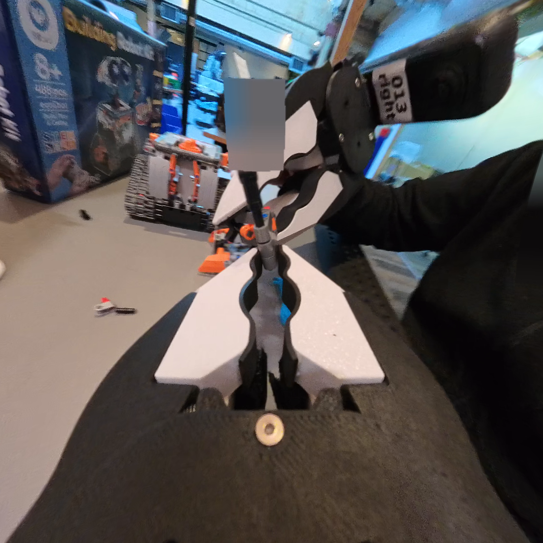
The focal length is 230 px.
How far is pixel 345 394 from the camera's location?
6.1cm

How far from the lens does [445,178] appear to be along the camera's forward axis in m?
0.372

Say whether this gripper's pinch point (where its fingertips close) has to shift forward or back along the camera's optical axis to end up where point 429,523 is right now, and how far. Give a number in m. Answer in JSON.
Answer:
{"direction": "back", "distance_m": 0.114}

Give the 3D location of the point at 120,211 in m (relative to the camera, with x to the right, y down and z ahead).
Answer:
(-0.232, -0.092, 0.351)

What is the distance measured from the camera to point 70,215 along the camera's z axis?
0.308 m

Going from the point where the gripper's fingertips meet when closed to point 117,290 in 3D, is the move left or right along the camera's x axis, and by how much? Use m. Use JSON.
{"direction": "left", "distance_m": 0.161}

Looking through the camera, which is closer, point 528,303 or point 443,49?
point 443,49

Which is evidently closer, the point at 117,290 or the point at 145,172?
the point at 117,290

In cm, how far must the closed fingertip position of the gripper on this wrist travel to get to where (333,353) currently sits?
9.4

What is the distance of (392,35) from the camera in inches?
166.00

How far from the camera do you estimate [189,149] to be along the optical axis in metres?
0.316

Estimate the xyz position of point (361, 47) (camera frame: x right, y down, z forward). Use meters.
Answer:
(1.884, -4.702, 4.780)

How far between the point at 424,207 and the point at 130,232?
1.512 ft

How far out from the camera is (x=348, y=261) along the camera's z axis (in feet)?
1.335

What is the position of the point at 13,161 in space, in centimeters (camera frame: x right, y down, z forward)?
(-31.7, -13.6, 28.0)

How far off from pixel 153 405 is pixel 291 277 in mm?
68

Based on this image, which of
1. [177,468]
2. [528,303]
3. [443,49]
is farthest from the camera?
[528,303]

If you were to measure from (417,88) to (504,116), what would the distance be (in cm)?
311.3

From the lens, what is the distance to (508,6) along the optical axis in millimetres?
2156

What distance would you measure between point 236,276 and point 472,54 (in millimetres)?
164

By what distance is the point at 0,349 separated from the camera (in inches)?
6.59

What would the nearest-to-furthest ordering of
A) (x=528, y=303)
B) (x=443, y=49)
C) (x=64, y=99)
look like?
(x=443, y=49) → (x=528, y=303) → (x=64, y=99)

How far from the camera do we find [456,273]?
307mm

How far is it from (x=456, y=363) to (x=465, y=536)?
317 millimetres

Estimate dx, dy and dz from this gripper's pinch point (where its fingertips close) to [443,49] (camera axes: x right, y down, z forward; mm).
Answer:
(94, -106, -27)

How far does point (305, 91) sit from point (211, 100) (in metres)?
5.754
